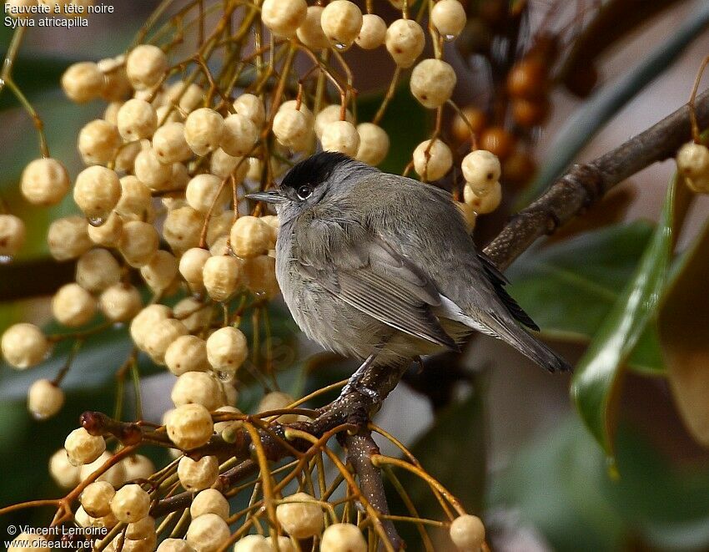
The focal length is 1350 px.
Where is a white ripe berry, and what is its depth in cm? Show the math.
Pixel: (97, 191)
Edge pixels: (94, 218), (99, 166)
Size in pixels = √((99 − 94)² + (218 − 166)²) = 52 px
Actual size ≈ 1.5 cm
Depth = focal length × actual size / size in pixels = 1350 × 1.5 / 52 = 38.9 cm
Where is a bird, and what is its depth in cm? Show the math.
Pixel: (387, 266)
Edge pixels: (249, 194), (570, 369)
Size in pixels = √((570 − 249)² + (369 − 194)²) = 366 px
Actual size ≈ 13.2 cm
Depth = focal length × actual size / size in pixels = 1350 × 13.2 / 366 = 48.7 cm
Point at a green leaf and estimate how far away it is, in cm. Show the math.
Pixel: (621, 333)
Edge pixels: (589, 428), (676, 180)
Size in pixels = √((676 − 589)² + (428 − 180)²) = 263 px
Actual size ≈ 8.3 cm
Depth = focal length × actual size / size in pixels = 1350 × 8.3 / 263 = 42.6 cm
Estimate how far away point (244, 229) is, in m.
0.398
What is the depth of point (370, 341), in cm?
48.5
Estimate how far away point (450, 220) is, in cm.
48.6
